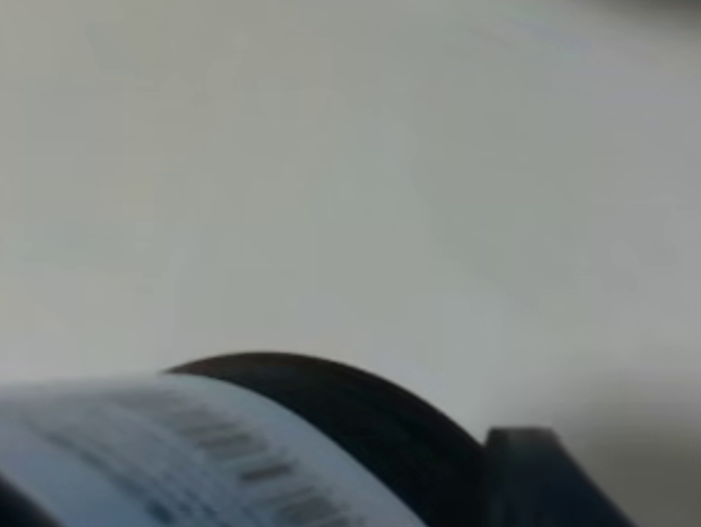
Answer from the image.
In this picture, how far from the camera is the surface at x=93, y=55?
10.2 inches
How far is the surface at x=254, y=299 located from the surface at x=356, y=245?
0.9 inches
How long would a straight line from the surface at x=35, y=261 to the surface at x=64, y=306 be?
0.4 inches
